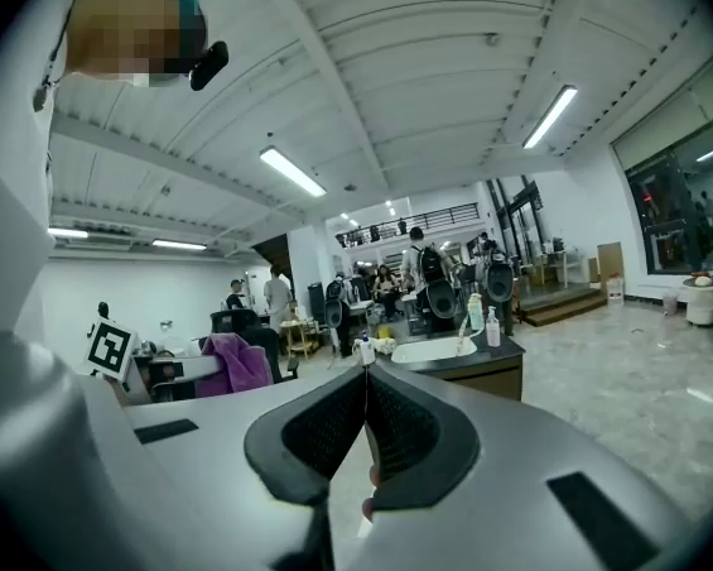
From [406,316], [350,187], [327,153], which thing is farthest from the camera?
[406,316]

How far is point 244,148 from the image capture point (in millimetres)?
1673

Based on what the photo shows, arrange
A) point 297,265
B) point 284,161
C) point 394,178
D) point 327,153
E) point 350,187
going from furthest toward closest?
point 297,265
point 394,178
point 350,187
point 327,153
point 284,161

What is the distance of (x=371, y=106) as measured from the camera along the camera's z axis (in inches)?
56.86

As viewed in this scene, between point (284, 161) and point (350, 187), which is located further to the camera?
point (350, 187)

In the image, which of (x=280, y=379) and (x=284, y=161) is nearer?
(x=280, y=379)

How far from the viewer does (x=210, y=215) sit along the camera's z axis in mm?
2904

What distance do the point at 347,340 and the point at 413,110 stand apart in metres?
3.32

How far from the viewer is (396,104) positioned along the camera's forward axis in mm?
1424

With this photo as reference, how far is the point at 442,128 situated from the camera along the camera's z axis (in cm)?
179.3

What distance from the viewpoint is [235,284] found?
3503 mm

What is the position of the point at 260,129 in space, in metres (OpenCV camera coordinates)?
(-0.990, -1.547, 1.476)

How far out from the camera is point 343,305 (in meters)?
3.03

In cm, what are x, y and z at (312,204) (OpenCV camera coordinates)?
(-87.5, -158.1, 350.7)

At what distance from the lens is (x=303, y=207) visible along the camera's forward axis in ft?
11.82

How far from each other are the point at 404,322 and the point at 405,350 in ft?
8.19

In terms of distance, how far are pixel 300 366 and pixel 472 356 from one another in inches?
107.43

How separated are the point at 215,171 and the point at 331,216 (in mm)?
2209

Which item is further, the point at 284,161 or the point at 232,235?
the point at 232,235

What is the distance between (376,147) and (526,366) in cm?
308.1

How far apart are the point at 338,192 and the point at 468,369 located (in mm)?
3350

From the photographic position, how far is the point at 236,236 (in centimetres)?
395.1

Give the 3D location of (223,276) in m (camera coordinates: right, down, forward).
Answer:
(-3.439, -0.211, 4.445)
